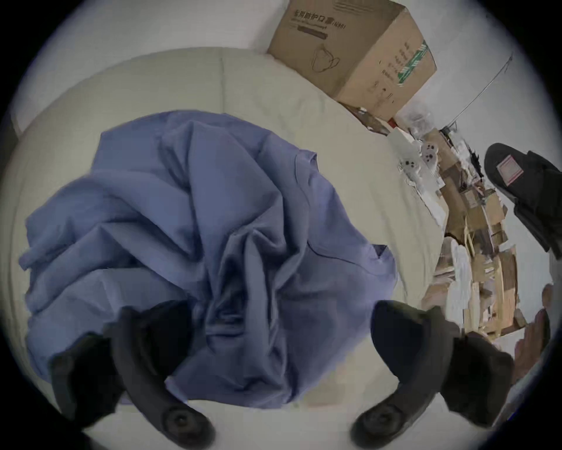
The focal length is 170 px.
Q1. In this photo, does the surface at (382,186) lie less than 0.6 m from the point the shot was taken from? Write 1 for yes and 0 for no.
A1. 1

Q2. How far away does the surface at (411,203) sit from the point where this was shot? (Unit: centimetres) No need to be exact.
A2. 34 cm

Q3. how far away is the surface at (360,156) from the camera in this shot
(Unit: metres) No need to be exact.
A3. 0.32 m

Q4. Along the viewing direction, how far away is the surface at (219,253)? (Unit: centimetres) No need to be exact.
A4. 10 cm

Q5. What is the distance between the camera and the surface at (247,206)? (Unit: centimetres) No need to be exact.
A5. 12 cm

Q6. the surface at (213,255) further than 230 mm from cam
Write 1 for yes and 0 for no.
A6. 0

